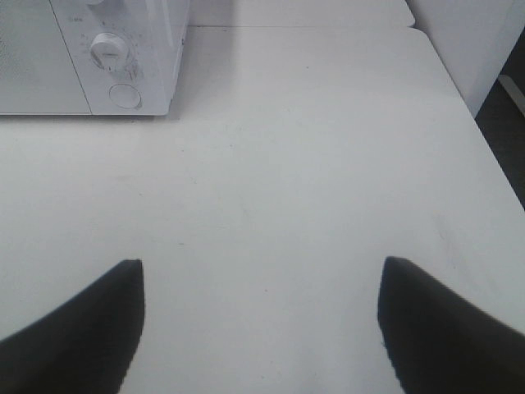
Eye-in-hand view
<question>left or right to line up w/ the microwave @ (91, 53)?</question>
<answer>Left</answer>
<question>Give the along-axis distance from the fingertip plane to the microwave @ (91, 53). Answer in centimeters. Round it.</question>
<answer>35 cm</answer>
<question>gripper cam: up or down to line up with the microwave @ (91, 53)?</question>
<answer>Up</answer>
